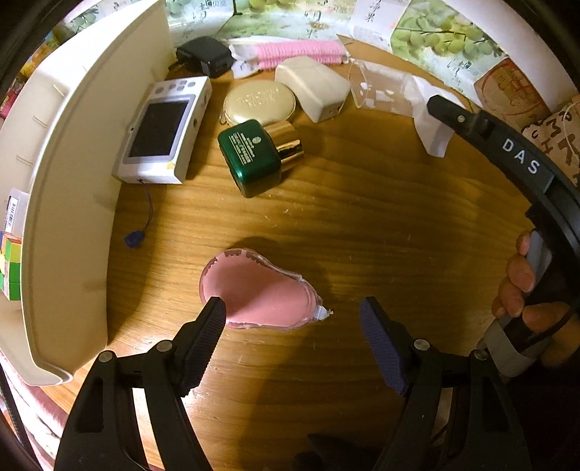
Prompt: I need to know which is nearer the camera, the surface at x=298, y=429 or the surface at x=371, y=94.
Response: the surface at x=298, y=429

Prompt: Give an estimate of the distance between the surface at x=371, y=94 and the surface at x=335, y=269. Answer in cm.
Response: 16.7 cm

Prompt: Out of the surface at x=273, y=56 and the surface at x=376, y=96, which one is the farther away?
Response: the surface at x=376, y=96

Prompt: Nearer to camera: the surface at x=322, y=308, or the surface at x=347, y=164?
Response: the surface at x=322, y=308

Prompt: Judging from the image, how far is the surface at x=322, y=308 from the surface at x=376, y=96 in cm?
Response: 19.4 cm

